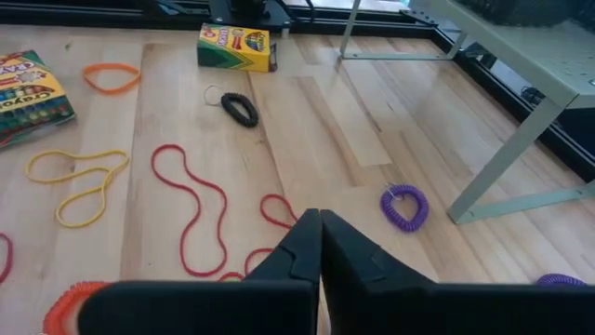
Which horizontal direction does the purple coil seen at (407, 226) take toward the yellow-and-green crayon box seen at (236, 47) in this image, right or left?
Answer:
Left
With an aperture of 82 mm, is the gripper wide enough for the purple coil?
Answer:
Yep
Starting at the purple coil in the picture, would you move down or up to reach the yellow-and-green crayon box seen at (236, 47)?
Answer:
Up
